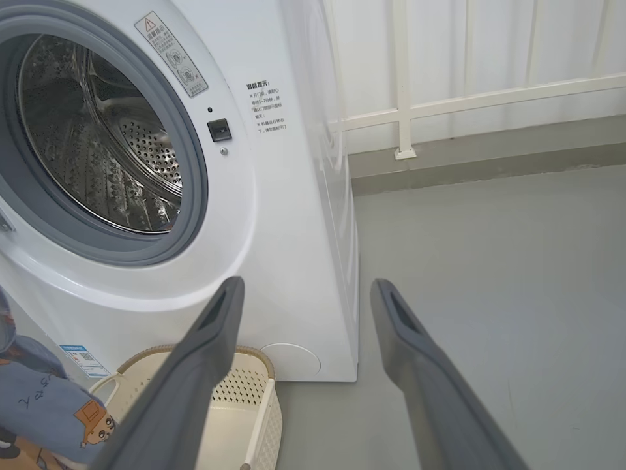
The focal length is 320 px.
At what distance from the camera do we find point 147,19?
28.3cm

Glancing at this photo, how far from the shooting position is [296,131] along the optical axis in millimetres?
313

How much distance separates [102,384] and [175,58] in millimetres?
485

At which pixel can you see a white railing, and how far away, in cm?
(466, 98), 99.5 cm

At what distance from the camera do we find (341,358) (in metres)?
0.504

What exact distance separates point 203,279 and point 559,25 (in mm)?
1148

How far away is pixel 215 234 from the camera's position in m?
0.417

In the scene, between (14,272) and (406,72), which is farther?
(406,72)

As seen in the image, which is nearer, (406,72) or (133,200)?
(133,200)

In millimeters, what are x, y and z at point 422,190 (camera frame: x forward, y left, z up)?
(1045, -351, 143)

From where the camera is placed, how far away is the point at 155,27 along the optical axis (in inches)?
11.30

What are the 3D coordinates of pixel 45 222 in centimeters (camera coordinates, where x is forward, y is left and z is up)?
(44.5, 39.7, 1.9)

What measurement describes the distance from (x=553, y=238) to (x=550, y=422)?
0.439 m

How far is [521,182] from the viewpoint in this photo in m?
0.952

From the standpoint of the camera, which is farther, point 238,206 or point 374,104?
point 374,104

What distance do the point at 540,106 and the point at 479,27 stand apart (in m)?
0.344

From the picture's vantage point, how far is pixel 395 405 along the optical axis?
1.664 ft

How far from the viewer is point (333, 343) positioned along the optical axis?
0.485 m
